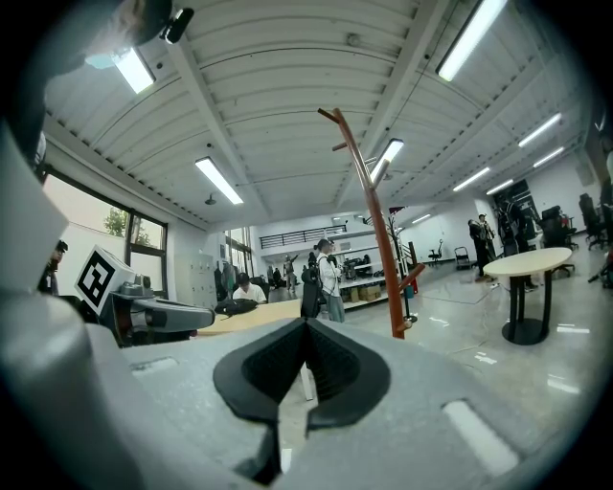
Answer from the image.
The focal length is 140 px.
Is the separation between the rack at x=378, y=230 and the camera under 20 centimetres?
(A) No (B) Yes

(A)

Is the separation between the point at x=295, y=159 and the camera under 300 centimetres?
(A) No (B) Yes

(B)

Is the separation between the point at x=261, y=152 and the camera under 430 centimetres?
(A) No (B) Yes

(B)

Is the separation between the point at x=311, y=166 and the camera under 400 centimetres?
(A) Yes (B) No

(A)

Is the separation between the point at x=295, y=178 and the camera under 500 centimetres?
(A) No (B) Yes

(B)

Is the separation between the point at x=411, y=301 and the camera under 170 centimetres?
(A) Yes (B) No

(B)

